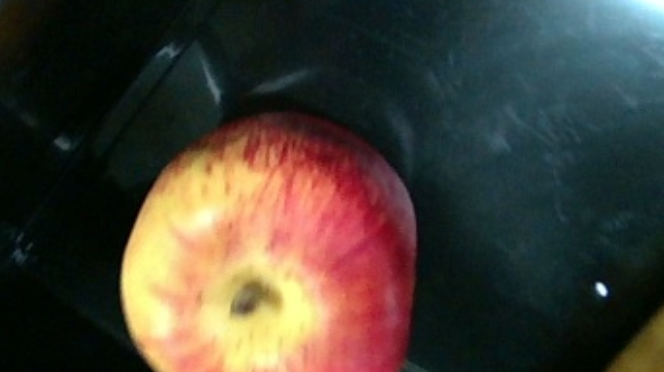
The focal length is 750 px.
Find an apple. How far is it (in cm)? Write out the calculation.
Pixel: (271, 245)
Edges: (122, 272), (413, 272)
Apparent span = 413 - 122 = 291 px
True span ≈ 6.3 cm
Distance = focal length · true span / apparent span = 750 · 6.3 / 291 = 16.2 cm
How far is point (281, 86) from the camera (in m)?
0.21
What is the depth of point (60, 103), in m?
0.19
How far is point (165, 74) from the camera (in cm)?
21.4
